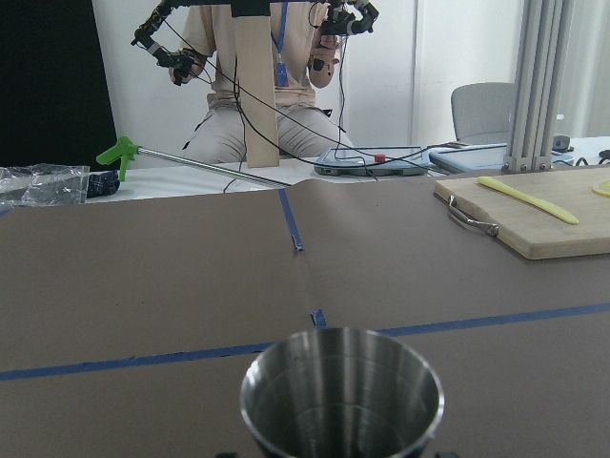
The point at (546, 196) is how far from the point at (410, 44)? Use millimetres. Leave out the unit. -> 2222
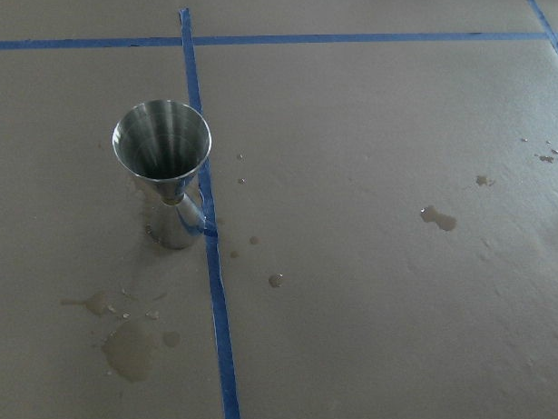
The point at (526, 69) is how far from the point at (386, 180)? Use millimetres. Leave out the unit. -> 224
